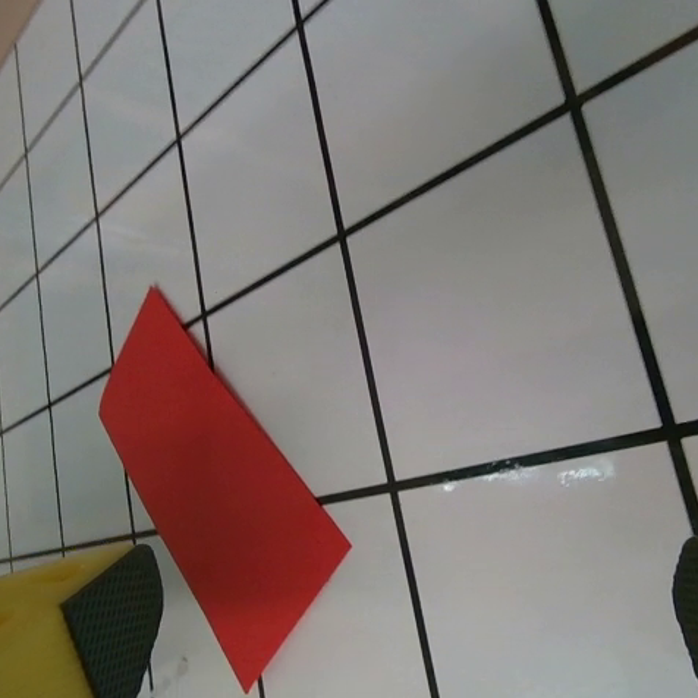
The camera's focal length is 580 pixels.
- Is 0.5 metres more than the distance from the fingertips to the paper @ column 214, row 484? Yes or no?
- Yes
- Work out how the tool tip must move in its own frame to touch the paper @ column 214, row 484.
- Left by 0.095 metres, down by 0.109 metres, forward by 0.156 metres
